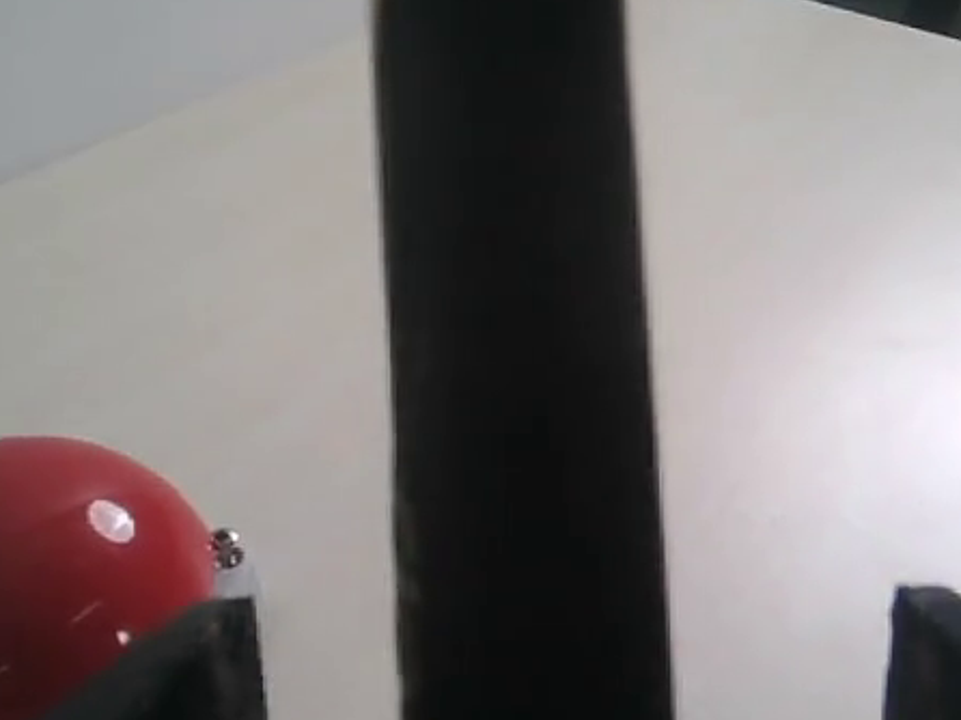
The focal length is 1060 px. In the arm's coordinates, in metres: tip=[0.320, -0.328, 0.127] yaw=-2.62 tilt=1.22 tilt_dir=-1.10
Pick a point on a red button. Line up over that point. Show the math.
Red button: at (16, 587)
Where the gripper would land: below the picture
Offset right in the picture ≈ -0.105 m
Offset up in the picture ≈ 0.073 m
Picture right, in the arm's axes = (cos(yaw), sin(yaw)) = (cos(-2.62), sin(-2.62)) = (-0.867, -0.498)
Picture up, in the arm's axes = (-sin(yaw), cos(yaw)) = (0.498, -0.867)
Move = offset right * picture right + offset up * picture up = -0.105 * (-0.867, -0.498) + 0.073 * (0.498, -0.867) = (0.127, -0.011) m
New position = tip + move = (0.320, -0.328) + (0.127, -0.011) = (0.447, -0.339) m
Length of the move = sqrt(0.127^2 + (-0.011)^2) = 0.127 m
Lined up already (within 0.02 m)? 0.127 >= 0.02, so no
